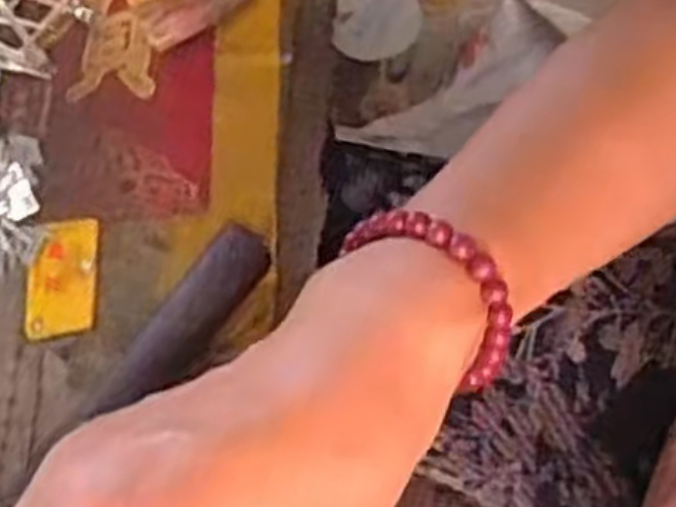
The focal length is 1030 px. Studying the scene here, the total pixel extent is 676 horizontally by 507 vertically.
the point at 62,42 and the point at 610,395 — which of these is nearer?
the point at 62,42

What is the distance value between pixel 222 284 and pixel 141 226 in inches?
1.95

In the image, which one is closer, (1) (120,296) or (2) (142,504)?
(2) (142,504)

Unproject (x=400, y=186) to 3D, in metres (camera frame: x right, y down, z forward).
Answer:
(0.032, -0.034, 0.524)

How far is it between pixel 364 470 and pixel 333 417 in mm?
15

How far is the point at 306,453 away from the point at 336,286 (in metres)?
0.063

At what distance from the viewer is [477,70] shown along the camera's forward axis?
95.8 centimetres

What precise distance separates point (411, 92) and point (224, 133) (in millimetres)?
669

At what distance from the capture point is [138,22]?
0.430 m

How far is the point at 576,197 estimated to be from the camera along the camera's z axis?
33.3 centimetres

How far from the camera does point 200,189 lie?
1.324 feet

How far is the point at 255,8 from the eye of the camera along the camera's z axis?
42.9cm

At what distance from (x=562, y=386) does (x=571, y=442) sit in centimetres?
3.0

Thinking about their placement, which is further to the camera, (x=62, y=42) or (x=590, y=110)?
(x=62, y=42)

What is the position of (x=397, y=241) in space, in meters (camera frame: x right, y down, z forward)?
(0.018, -0.004, 0.303)

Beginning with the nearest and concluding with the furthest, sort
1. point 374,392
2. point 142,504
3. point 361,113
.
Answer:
point 142,504
point 374,392
point 361,113

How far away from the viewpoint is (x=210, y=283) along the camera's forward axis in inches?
14.41

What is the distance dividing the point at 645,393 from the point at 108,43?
0.302 m

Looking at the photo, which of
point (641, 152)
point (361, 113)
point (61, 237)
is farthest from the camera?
point (361, 113)

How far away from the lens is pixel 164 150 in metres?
0.411

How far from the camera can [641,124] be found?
0.350 metres

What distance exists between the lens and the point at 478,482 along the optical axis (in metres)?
0.537

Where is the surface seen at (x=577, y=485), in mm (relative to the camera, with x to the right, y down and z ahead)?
(123, 119, 523)
